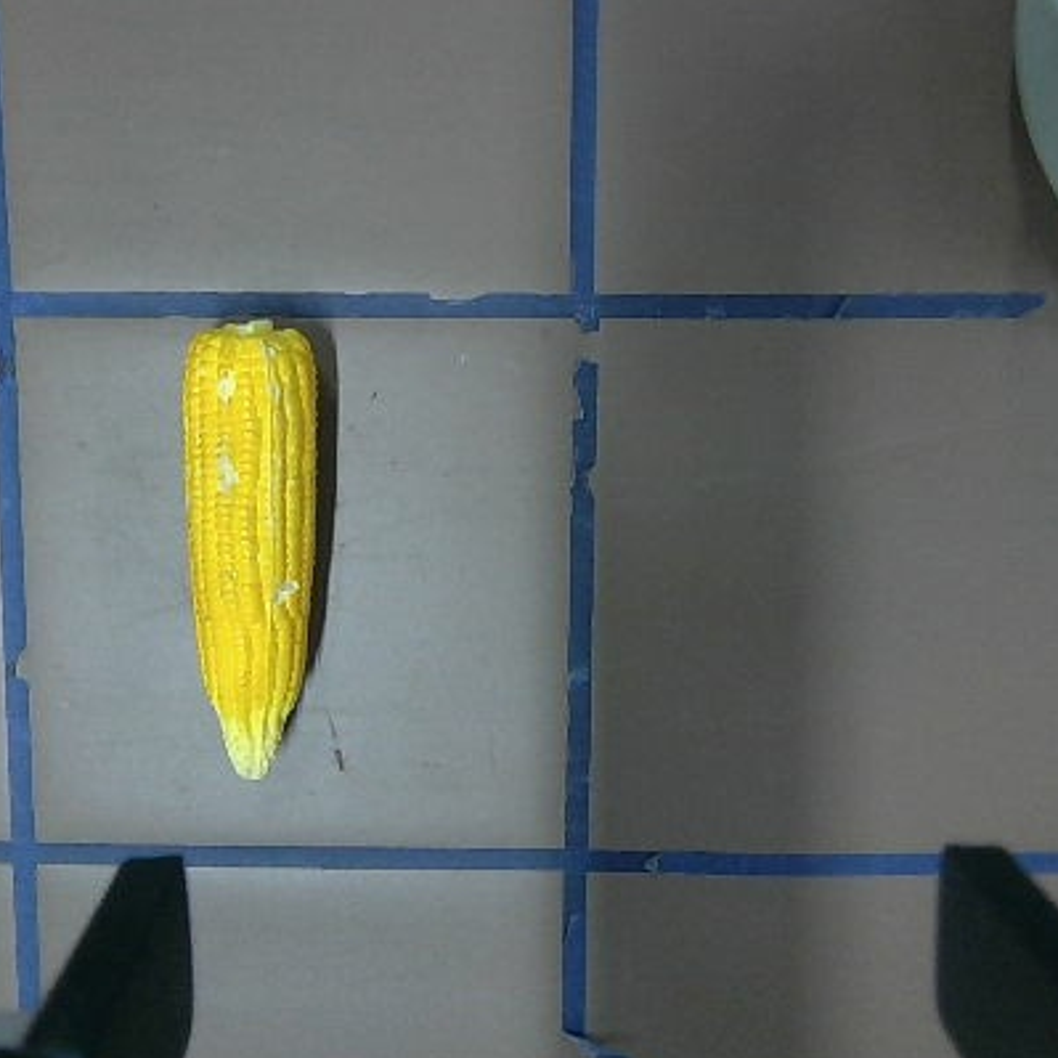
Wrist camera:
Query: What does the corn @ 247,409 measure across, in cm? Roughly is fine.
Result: 5 centimeters
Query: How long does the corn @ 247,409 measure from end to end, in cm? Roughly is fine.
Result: 18 centimeters
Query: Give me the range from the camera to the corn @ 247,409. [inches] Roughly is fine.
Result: 18 inches
